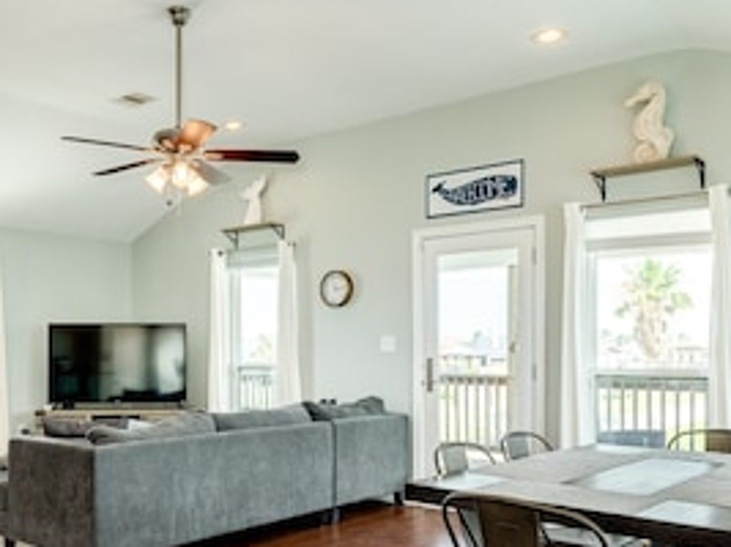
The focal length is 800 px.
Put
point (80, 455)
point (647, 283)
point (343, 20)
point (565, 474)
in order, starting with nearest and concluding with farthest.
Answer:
1. point (565, 474)
2. point (80, 455)
3. point (343, 20)
4. point (647, 283)

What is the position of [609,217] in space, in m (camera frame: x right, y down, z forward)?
(1.57, -0.34, 5.66)

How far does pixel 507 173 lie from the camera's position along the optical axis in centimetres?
609

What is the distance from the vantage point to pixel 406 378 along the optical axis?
6.42 m

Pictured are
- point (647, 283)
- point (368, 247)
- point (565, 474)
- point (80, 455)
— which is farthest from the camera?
point (368, 247)

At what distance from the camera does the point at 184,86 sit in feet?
18.3

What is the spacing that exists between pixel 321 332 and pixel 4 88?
10.4 ft

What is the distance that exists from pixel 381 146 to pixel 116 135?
223 centimetres

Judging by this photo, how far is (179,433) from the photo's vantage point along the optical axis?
172 inches

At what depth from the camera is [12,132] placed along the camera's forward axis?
241 inches

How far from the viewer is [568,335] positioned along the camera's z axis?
5549mm

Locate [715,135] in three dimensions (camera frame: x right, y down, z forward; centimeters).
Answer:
(207, -81, 533)

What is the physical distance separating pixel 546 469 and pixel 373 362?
11.3 feet

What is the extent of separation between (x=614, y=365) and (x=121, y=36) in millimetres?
3813

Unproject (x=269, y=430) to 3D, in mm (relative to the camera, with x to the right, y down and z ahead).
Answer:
(-612, 991, 4883)

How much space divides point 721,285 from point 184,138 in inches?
127

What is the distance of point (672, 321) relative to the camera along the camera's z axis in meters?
5.50

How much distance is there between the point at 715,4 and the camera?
4.51 m

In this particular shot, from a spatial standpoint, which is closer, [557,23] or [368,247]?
[557,23]

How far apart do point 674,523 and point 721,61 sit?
382cm

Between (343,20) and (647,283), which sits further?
(647,283)

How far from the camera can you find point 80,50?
15.8 ft
